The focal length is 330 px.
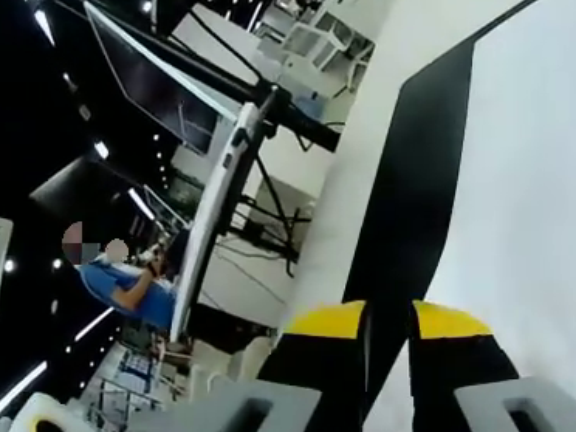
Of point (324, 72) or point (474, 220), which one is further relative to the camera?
point (324, 72)

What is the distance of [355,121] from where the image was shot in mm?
421

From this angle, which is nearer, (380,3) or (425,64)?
(425,64)

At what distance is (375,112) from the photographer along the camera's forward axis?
367 millimetres

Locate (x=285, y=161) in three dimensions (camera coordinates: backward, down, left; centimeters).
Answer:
(-176.0, -29.0, 1.5)

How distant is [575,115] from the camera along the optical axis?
0.105 metres

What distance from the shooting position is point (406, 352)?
17.2cm

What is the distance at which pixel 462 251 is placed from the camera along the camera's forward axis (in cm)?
16.0

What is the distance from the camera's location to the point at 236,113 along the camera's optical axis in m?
0.326

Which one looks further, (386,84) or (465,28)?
(386,84)

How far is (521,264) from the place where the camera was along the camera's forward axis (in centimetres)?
11.9

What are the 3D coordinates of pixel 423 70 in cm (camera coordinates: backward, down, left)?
(-28.8, -14.9, -13.4)

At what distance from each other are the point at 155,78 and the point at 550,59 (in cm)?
39.5

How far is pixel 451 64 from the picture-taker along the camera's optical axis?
242 mm

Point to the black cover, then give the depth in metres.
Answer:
[417, 158], 0.241 metres

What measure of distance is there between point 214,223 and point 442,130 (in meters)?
0.235

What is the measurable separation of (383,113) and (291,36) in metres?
2.965

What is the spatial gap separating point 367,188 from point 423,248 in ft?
0.398
